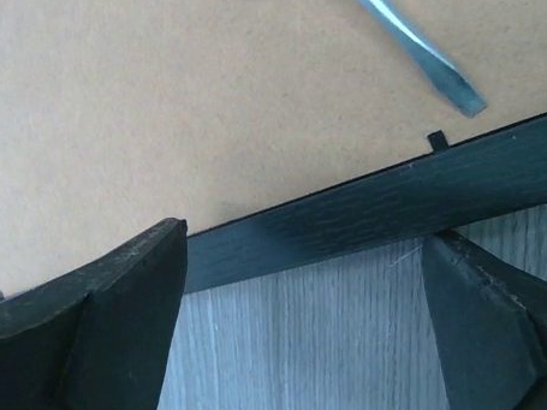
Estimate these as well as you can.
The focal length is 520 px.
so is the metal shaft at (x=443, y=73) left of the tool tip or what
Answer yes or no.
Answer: no
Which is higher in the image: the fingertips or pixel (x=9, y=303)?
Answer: the fingertips
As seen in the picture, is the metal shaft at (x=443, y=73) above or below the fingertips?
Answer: above
